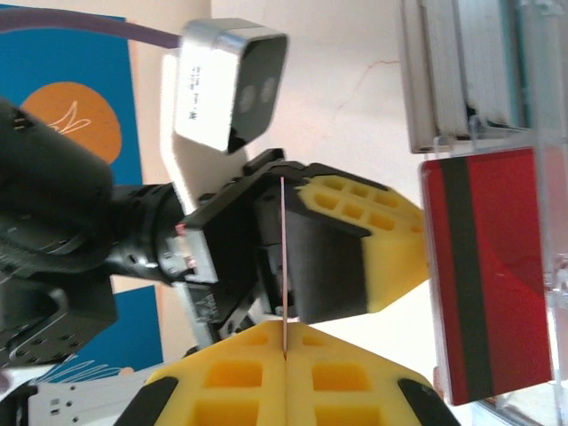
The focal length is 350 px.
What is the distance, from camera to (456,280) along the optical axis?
0.123m

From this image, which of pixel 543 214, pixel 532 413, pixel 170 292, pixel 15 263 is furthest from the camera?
pixel 170 292

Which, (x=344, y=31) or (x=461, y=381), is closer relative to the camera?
(x=461, y=381)

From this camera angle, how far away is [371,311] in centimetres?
13.8

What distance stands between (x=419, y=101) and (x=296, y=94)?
220 millimetres

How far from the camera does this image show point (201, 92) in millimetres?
123

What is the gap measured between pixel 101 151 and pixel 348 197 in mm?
631

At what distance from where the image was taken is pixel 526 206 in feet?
0.402

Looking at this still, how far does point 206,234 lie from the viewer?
0.126m

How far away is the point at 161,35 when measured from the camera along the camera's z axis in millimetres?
152

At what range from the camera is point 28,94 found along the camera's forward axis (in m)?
0.571

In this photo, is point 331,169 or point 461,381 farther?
point 331,169

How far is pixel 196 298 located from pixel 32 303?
112 millimetres

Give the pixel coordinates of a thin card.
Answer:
(284, 266)

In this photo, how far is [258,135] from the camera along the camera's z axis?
0.507 feet

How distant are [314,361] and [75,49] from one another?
2.284 ft

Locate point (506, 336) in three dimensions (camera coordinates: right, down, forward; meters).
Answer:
(0.081, 0.045, 0.125)

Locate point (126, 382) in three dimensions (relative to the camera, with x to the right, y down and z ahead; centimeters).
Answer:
(-20.0, 21.7, 44.4)
